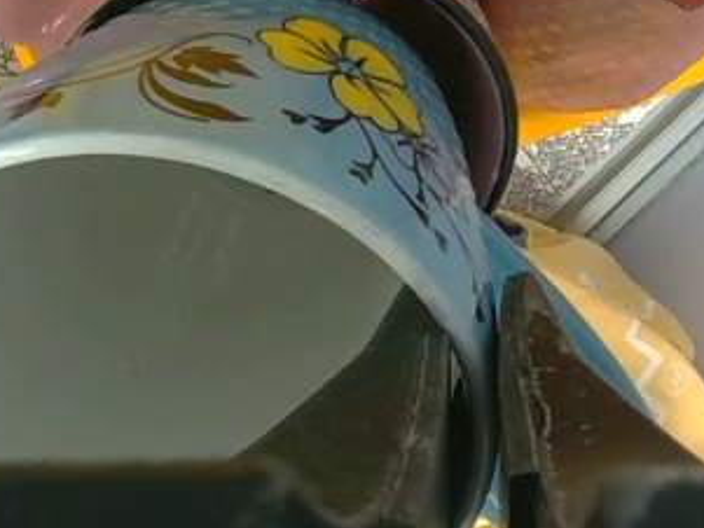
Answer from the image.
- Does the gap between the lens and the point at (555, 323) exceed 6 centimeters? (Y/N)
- Y
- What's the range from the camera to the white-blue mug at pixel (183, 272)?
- 18.5 centimeters
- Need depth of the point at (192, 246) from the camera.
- 18.6 centimeters
